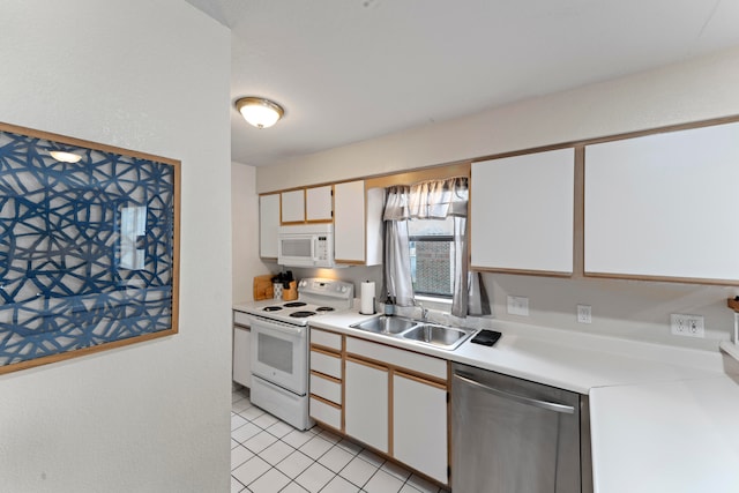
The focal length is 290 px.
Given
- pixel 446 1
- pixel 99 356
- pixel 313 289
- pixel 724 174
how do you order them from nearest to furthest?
1. pixel 99 356
2. pixel 446 1
3. pixel 724 174
4. pixel 313 289

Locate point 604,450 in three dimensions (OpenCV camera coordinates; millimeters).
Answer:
(737, 641, 922)

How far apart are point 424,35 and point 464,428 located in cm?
202

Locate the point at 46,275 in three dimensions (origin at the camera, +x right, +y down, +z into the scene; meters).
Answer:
(-0.85, 0.08, 0.77)

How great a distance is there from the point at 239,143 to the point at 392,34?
180 centimetres

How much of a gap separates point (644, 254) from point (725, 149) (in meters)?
0.54

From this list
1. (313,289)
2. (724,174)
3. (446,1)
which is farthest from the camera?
(313,289)

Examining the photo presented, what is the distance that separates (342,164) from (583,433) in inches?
93.3

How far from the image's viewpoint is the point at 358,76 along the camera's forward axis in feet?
5.05

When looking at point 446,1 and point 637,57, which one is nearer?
point 446,1

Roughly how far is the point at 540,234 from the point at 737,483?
3.80ft

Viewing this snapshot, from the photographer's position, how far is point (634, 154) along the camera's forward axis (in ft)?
4.84

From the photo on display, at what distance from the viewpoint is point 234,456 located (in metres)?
2.15

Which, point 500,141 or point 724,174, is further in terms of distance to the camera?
point 500,141

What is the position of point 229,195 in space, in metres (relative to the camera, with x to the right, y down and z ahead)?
(-0.55, -0.20, 1.16)

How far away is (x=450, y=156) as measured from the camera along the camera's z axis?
2047mm

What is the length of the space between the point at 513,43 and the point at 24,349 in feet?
6.39

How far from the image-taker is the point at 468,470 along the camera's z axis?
5.52 ft

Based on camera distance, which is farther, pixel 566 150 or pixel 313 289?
pixel 313 289

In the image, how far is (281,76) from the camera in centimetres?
154

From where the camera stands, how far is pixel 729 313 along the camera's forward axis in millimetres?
1516

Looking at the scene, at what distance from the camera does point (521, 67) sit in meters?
1.45

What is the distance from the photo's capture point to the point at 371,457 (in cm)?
215
